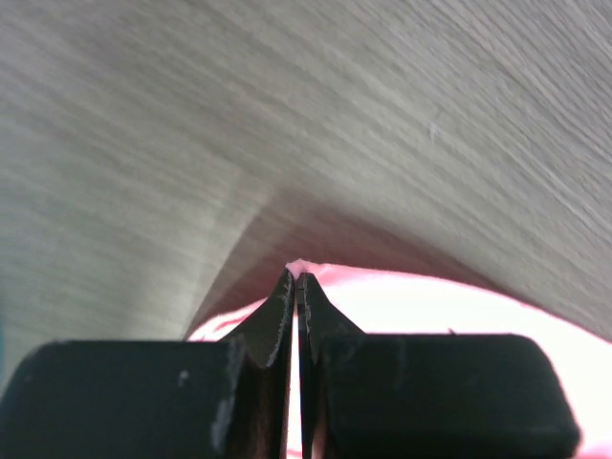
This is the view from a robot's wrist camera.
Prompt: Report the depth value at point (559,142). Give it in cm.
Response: 20.3 centimeters

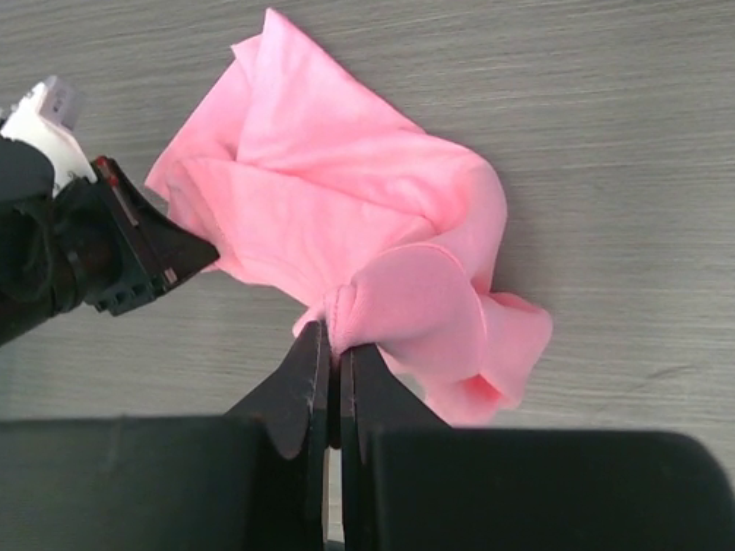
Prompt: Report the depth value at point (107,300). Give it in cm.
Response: 39.1 centimeters

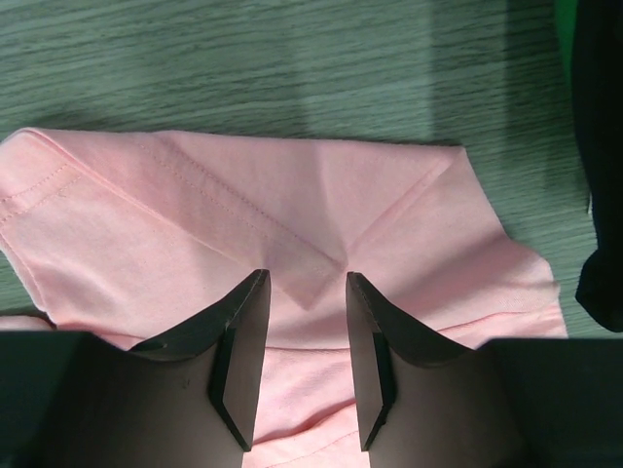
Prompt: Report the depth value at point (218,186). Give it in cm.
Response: 14.6 centimeters

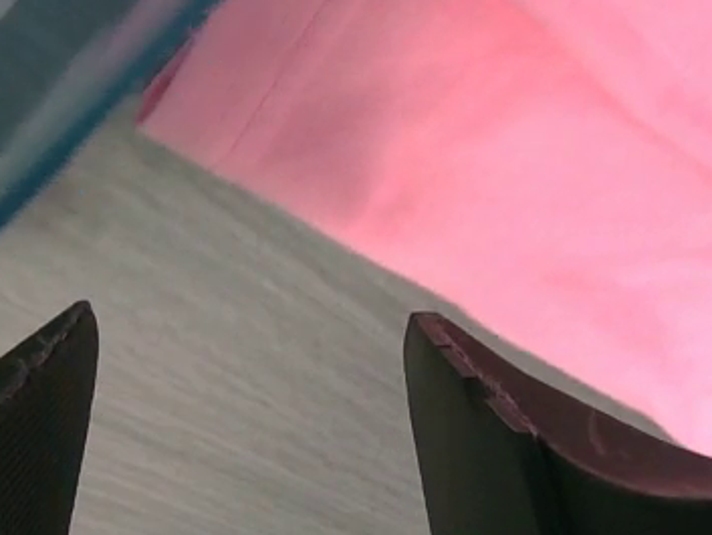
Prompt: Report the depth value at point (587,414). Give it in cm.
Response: 9.8 centimeters

